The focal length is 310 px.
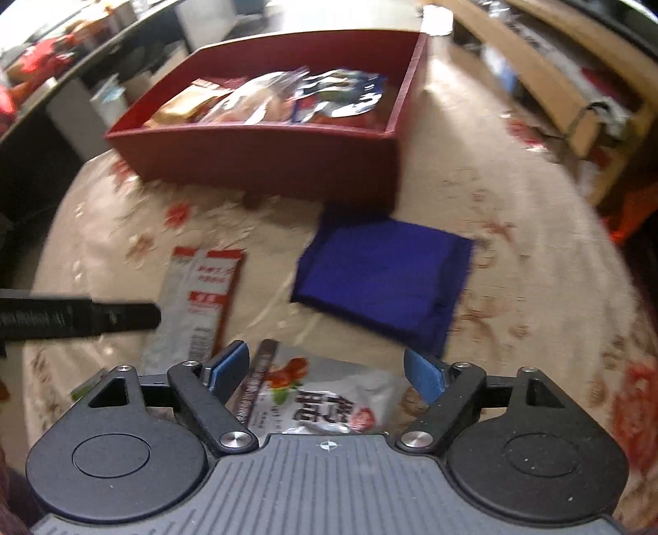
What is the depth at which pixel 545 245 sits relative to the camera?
17.4cm

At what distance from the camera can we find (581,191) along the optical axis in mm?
186

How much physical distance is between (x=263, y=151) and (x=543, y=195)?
0.210m

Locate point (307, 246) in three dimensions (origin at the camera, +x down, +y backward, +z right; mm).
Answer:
(-21, -202, -14)

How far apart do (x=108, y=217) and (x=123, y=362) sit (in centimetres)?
16.5

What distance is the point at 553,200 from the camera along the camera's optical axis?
0.614ft

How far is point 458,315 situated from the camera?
0.168 metres

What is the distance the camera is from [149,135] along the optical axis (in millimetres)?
196

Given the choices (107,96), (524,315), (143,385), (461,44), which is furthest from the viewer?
(461,44)

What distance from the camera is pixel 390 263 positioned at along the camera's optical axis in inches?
7.02

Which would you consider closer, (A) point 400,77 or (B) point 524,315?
(B) point 524,315

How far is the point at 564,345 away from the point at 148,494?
0.685 ft

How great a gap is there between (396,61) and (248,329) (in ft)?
0.903

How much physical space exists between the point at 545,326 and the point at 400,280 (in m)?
0.099

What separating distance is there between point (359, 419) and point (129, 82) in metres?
0.981

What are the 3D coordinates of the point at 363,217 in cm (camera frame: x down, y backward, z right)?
(-3.9, -19.5, 2.2)

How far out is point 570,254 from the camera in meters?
0.168

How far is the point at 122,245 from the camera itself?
0.777 feet

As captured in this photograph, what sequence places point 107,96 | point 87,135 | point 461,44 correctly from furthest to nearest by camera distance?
point 461,44 > point 107,96 > point 87,135

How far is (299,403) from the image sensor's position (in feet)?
0.499

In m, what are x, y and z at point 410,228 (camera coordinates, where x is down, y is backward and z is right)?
(-0.031, -0.185, 0.051)

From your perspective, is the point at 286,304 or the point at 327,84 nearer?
the point at 286,304

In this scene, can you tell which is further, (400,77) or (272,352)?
(400,77)
